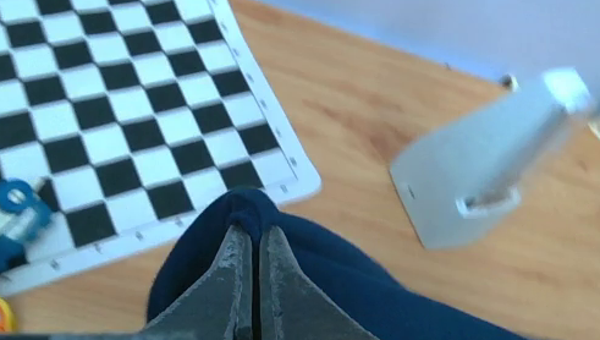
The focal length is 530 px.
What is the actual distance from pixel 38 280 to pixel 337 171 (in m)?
0.304

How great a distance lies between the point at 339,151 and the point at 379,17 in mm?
196

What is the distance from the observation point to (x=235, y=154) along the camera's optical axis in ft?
1.735

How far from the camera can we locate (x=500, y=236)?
23.13 inches

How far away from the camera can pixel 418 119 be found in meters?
0.636

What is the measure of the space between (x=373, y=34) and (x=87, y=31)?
34.6 cm

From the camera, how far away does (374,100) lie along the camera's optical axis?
0.627 m

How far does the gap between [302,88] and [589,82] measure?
392mm

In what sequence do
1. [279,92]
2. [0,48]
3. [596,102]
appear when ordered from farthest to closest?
[596,102], [279,92], [0,48]

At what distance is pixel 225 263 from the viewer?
0.109 meters

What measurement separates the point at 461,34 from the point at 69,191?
49.4 centimetres

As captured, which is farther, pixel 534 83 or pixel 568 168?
pixel 568 168

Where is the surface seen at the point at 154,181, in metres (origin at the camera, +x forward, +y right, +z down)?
(0.486, -0.137, 0.011)

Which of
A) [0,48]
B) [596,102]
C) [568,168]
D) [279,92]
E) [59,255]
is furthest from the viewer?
[596,102]

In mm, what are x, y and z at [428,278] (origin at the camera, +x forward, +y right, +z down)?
(532, 126, 107)

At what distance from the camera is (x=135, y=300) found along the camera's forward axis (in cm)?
43.0

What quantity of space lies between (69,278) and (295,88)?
1.028 ft

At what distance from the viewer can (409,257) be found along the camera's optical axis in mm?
537

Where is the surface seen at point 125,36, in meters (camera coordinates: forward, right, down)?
(0.557, -0.188, -0.144)

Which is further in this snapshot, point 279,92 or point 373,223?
point 279,92

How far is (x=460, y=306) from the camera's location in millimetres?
527

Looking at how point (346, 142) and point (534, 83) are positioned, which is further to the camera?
point (346, 142)

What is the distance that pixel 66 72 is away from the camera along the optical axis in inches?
20.15
